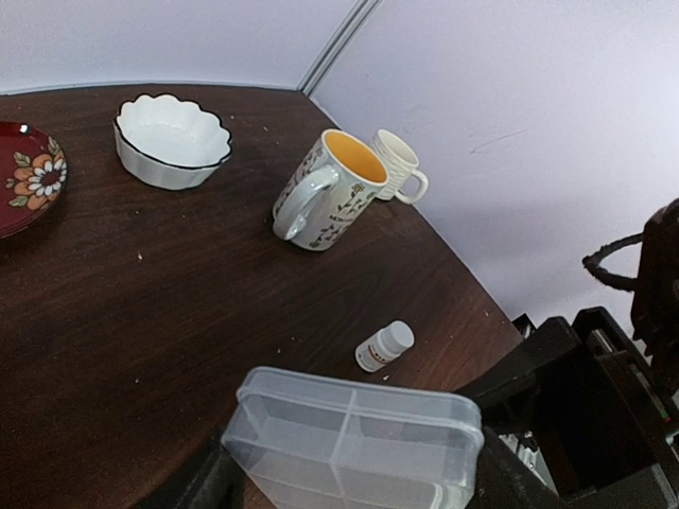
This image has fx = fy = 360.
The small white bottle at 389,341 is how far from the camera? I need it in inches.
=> 13.0 in.
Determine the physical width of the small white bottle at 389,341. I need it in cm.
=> 3.0 cm.
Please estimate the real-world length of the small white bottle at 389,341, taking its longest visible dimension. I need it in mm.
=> 63 mm.
